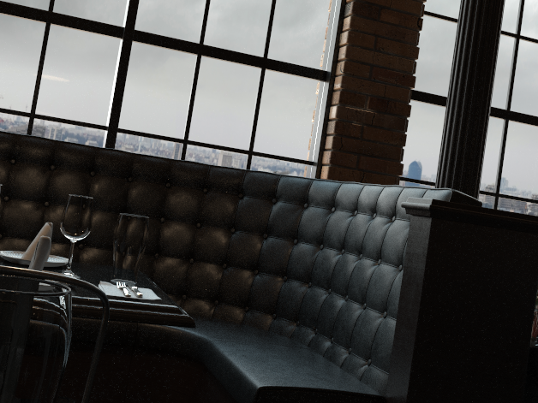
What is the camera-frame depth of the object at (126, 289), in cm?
214.3
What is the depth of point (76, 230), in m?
2.248
